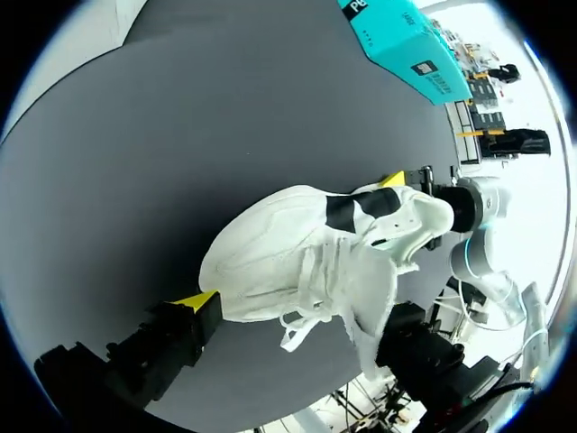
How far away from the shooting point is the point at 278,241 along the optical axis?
14.5 centimetres

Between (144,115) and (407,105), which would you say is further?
(407,105)

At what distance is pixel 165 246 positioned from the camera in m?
0.151

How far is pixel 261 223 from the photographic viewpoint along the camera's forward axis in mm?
147

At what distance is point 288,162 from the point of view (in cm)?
19.8

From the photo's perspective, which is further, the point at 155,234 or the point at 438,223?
the point at 438,223

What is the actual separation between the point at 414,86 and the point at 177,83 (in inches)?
20.73

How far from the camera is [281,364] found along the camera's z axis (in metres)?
0.221

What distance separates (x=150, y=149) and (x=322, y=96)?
8.33 inches

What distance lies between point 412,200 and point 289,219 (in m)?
0.136

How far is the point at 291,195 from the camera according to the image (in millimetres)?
182

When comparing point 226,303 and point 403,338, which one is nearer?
point 403,338

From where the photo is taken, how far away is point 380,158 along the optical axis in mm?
263

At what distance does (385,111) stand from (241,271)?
1.119ft

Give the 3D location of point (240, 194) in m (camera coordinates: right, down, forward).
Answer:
(-0.045, -0.026, 0.179)

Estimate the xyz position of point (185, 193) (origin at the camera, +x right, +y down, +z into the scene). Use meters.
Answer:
(-0.093, -0.026, 0.156)

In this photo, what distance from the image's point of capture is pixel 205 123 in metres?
0.155
